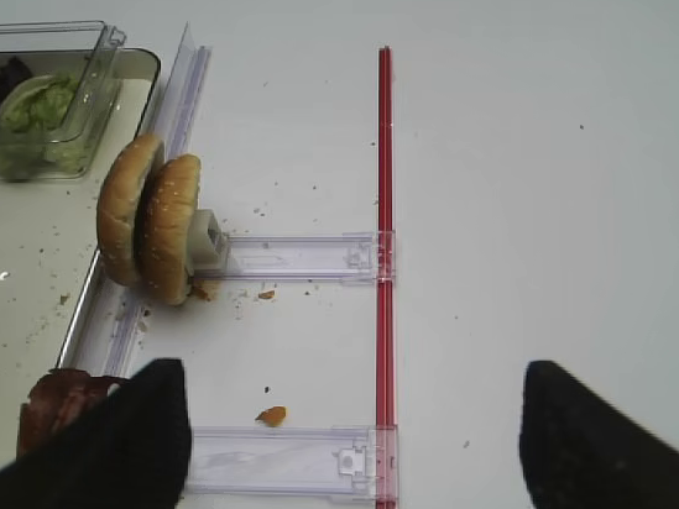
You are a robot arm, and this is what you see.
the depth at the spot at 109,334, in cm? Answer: approx. 37.4 centimetres
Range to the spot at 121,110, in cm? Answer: approx. 48.8 centimetres
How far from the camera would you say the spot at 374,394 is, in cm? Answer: approx. 34.3 centimetres
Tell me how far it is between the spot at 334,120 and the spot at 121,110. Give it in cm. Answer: approx. 17.1 centimetres
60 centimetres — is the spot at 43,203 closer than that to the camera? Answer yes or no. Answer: yes
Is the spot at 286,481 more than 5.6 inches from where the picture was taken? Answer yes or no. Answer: yes
